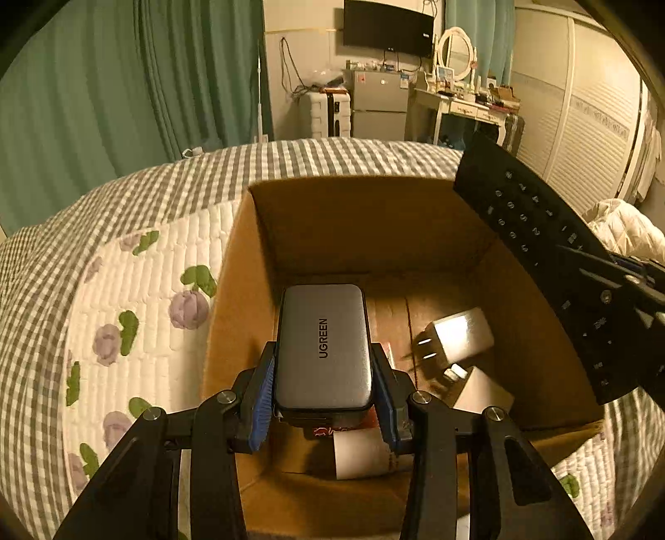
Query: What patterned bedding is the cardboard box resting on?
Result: A white floral quilt
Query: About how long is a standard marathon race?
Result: About 42 kilometres
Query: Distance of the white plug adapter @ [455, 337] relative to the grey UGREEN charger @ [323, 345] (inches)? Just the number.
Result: 5.1
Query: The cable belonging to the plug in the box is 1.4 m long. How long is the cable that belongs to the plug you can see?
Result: The cable is 1.4 m long.
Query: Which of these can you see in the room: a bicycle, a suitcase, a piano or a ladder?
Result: Suitcase
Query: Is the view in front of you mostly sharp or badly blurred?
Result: Mostly sharp
